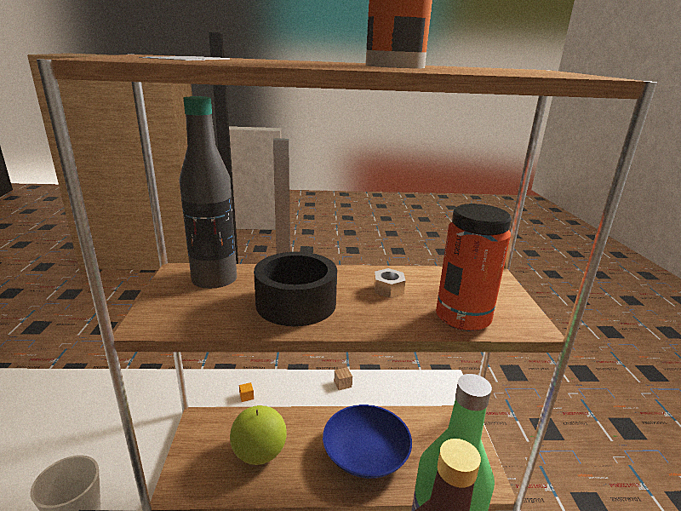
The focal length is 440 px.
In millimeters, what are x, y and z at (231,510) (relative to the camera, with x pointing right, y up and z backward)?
(-145, -341, -594)

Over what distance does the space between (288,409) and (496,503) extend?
34.6 cm

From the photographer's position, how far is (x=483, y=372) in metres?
0.74

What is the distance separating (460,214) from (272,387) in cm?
52.2

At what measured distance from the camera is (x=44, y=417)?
0.74 meters

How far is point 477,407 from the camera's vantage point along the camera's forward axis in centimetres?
40.0

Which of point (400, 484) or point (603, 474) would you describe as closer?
point (400, 484)

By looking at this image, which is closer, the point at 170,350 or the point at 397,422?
the point at 170,350

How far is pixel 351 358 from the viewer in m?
2.39

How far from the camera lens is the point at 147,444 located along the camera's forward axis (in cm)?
69.9

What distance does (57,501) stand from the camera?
1.898 feet

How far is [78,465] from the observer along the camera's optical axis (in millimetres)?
585

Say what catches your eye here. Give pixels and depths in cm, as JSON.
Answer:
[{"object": "nut", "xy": [389, 286], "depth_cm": 56.5}, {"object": "bowl", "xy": [367, 441], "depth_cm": 69.6}, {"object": "cube", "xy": [246, 392], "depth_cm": 78.1}]

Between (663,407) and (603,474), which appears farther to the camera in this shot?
(663,407)

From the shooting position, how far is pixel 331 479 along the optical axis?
63.8 centimetres

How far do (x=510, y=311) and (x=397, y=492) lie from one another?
30.2 centimetres

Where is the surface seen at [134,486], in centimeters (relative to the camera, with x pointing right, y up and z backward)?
(-29.4, -32.9, -63.2)

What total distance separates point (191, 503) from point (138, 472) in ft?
0.31
